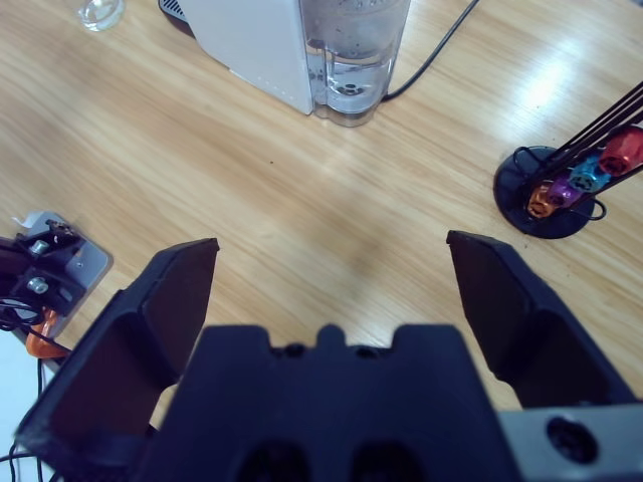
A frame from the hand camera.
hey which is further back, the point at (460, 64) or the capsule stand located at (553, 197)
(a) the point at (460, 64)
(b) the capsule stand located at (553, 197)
a
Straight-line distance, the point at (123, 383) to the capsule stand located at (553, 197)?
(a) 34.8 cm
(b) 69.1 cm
a
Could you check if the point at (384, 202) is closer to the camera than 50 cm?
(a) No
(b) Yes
b
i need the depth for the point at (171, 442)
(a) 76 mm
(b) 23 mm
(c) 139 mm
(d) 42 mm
d
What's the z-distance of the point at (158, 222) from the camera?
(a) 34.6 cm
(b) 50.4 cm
a
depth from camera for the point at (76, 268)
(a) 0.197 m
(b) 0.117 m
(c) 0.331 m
c
